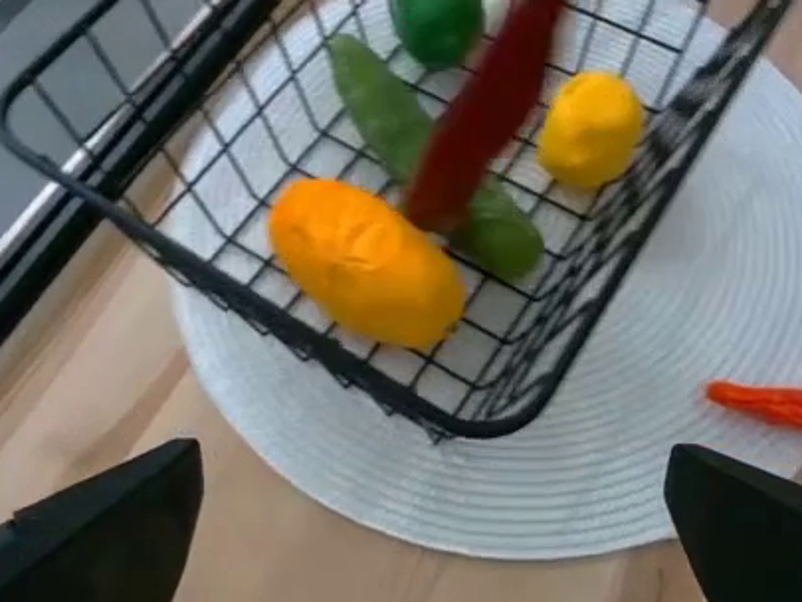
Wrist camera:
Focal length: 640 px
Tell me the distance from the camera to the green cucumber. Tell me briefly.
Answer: Maybe 13.0 inches.
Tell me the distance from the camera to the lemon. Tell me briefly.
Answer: Maybe 12.3 inches.
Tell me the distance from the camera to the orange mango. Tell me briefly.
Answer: Maybe 10.9 inches.
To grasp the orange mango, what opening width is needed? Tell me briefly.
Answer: The orange mango: about 2.2 inches.
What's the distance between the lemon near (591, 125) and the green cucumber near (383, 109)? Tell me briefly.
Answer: Estimated: 4.1 inches.
